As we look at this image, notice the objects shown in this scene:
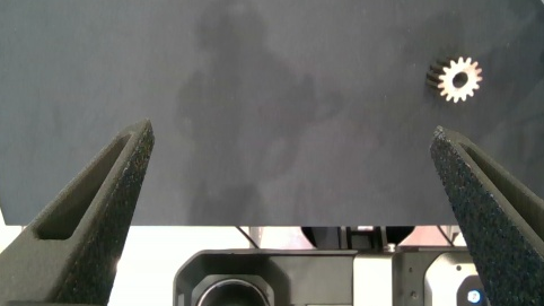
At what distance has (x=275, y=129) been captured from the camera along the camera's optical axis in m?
0.37

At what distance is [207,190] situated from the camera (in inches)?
15.47

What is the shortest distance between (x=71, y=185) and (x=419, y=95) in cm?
35.3

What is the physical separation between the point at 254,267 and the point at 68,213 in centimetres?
40.6

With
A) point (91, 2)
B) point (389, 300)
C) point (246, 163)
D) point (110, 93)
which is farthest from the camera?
point (389, 300)

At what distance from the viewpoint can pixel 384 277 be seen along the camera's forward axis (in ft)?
1.60

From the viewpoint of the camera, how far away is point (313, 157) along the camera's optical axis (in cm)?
38.9

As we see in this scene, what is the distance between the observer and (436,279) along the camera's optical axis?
51.6cm

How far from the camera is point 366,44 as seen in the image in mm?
352

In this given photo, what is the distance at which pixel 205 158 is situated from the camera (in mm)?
380

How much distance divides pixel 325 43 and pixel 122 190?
0.29 meters

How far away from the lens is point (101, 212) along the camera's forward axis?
8.3 cm

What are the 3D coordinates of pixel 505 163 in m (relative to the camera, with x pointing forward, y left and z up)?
(0.410, -0.258, -0.011)

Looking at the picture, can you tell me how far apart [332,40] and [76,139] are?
27.0 cm

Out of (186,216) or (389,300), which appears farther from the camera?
(389,300)

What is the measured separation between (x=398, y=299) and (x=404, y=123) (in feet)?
0.89

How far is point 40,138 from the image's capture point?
1.167 ft

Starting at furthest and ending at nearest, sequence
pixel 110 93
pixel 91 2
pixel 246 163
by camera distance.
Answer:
pixel 246 163, pixel 110 93, pixel 91 2

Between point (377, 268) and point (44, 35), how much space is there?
1.521ft

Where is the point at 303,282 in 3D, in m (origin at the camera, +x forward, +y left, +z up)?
(0.476, -0.040, -0.167)

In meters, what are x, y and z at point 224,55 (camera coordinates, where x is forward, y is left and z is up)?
(0.344, 0.046, 0.092)

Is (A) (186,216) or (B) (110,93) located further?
(A) (186,216)

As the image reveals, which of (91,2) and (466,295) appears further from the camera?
(466,295)
